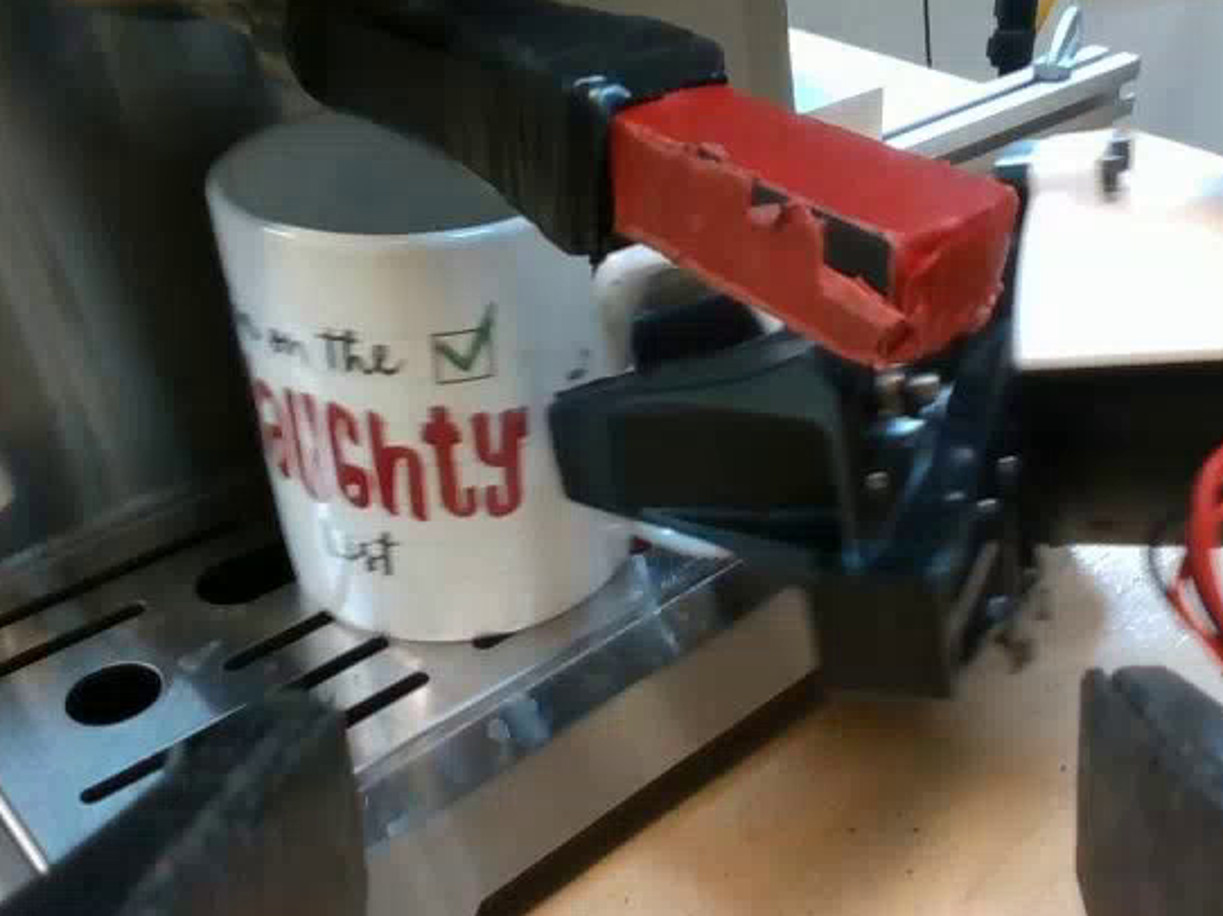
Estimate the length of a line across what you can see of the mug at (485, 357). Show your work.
Actual size ≈ 7.6 cm
Endpoints: (255, 408), (628, 326)
Size in the image = √((628 - 255)² + (408 - 326)²) = 382 px
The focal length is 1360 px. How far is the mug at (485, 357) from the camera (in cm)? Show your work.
Distance = focal length × actual size / size in the image = 1360 × 7.6 / 382 = 27.1 cm
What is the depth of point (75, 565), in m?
0.318
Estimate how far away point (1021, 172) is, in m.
0.228
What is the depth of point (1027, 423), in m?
0.213
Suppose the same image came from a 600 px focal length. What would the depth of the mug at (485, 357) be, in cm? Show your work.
Distance = focal length × actual size / size in the image = 600 × 7.6 / 382 = 11.9 cm
